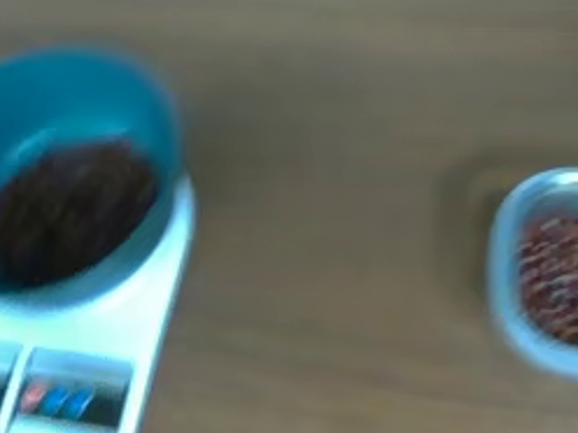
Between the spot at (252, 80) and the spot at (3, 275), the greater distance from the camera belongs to the spot at (252, 80).
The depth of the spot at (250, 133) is 0.564 m.
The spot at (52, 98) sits 0.506 m from the camera.
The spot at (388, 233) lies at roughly 0.509 m from the camera.
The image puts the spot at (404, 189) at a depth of 0.524 m.
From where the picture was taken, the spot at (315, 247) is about 0.512 m away.
